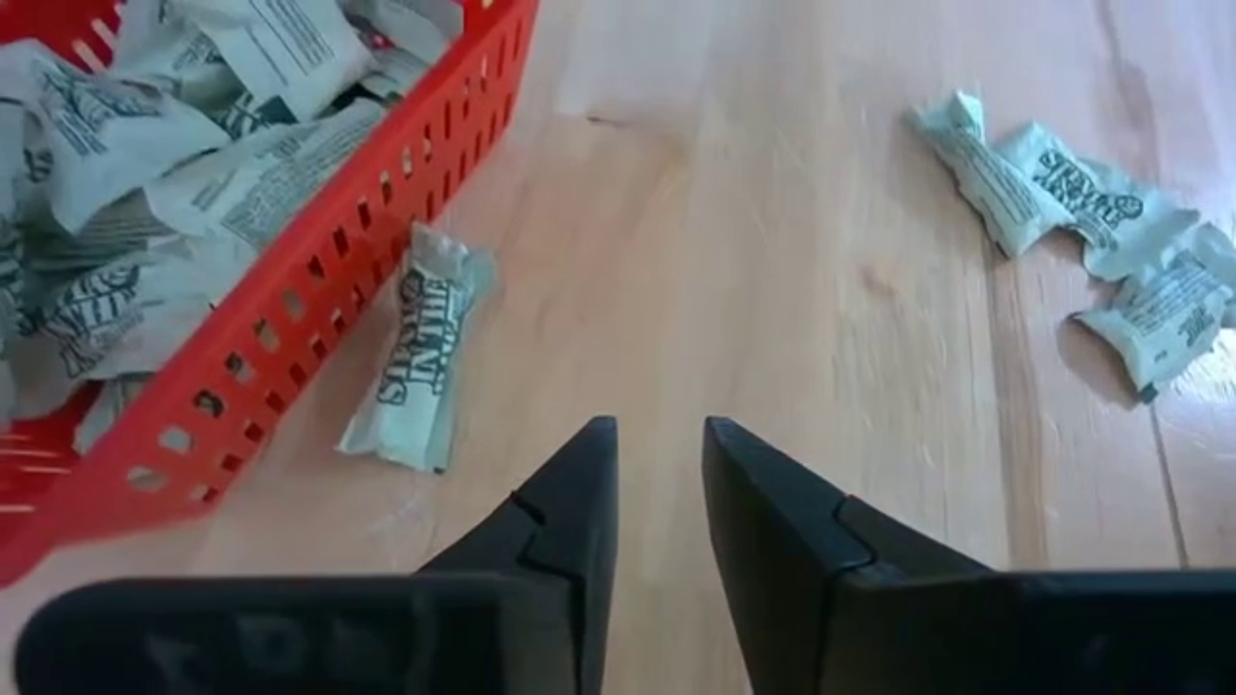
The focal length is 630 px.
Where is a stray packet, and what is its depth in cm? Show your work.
Pixel: (420, 348)
Edges: (391, 461), (465, 246)
Apparent span = sqrt((465 - 391)**2 + (461 - 246)**2) = 227 px
Physical span ~ 5.0 cm
Depth = focal length * physical span / apparent span = 630 * 5.0 / 227 = 13.9 cm
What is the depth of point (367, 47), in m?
0.14
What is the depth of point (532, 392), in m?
0.15
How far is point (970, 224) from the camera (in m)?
0.18
